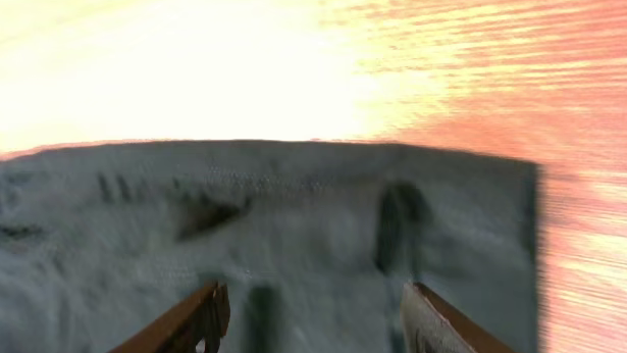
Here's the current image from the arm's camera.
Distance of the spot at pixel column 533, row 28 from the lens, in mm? I'd estimate 139 millimetres.
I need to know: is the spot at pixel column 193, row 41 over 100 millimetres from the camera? yes
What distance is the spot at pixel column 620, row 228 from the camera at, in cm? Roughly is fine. Looks like 13 centimetres.
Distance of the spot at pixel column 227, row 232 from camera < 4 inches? no
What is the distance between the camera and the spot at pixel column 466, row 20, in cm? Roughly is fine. 15 centimetres or so.
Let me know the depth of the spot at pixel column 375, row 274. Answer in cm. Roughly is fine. I'd estimate 17 centimetres.
